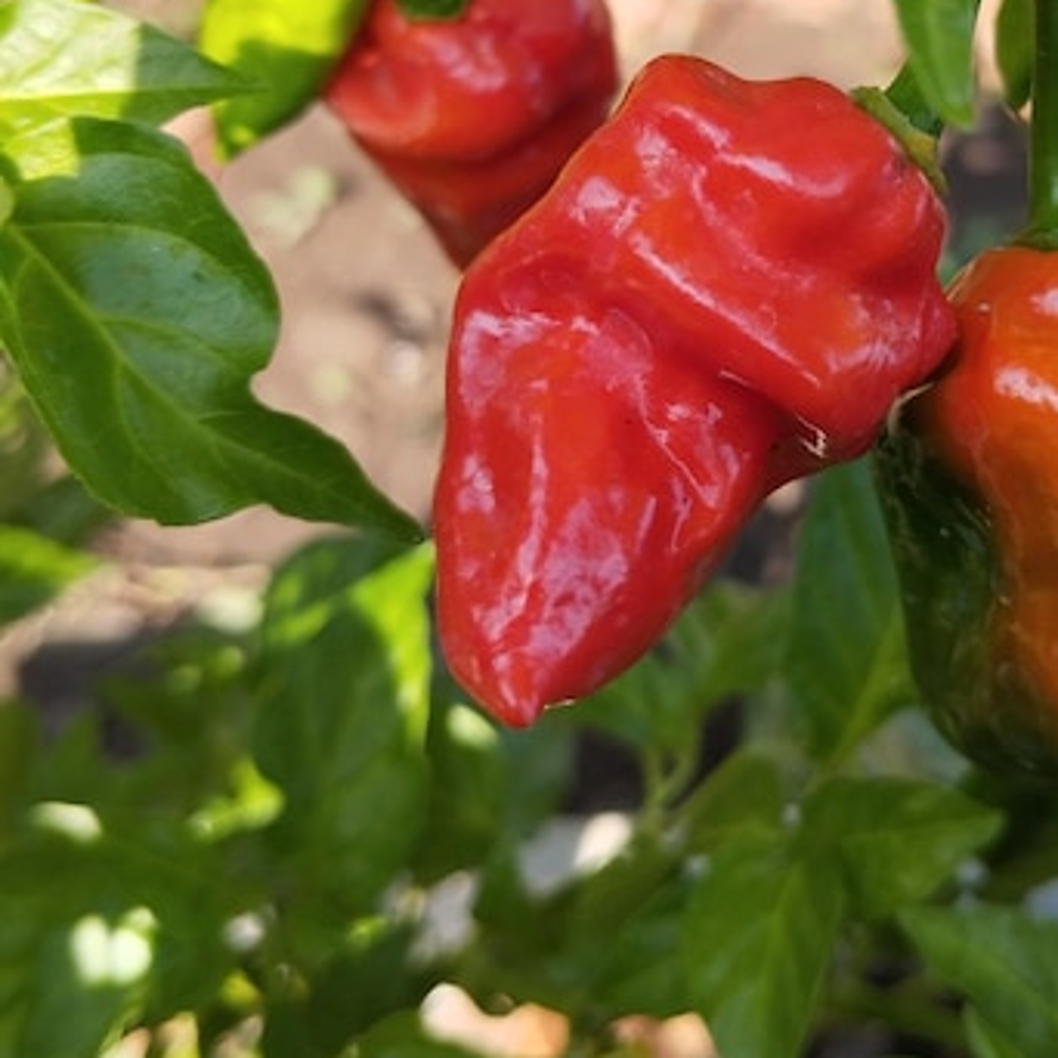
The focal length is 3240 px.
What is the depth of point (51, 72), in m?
0.26
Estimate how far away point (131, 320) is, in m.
0.26
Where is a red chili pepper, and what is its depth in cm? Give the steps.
Position in the image: (666, 366)
Opposite edges: (462, 682), (846, 100)
Size in the image = sqrt((846 - 462)^2 + (682 - 100)^2) = 697 px
Actual size ≈ 5.6 cm
Depth = focal length * actual size / size in the image = 3240 * 5.6 / 697 = 26.0 cm
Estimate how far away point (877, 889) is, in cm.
30.9
